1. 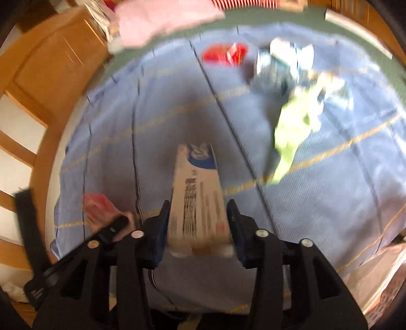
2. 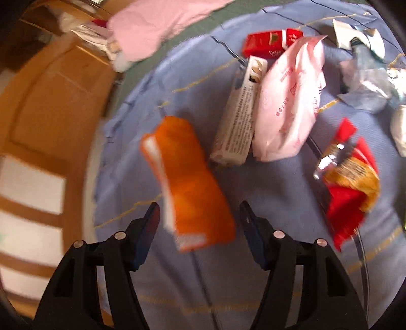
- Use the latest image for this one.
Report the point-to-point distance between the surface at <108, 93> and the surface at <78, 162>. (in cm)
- 35.3 cm
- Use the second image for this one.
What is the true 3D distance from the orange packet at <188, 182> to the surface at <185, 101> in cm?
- 14.7 cm
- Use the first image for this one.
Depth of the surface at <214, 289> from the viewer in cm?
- 14.2 cm
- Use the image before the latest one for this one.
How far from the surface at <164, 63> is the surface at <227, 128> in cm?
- 29.9 cm
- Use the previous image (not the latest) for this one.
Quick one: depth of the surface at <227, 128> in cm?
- 22.1 cm
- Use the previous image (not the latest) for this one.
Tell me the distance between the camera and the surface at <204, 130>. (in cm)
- 23.1 cm
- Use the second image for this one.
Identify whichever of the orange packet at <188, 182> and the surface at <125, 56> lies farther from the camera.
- the surface at <125, 56>
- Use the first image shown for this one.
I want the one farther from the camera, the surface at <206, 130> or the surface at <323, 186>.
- the surface at <206, 130>
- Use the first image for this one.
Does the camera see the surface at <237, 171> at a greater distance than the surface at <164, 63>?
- no
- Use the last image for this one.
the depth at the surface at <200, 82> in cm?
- 23.3 cm
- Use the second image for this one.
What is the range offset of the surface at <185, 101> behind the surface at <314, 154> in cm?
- 11.7 cm
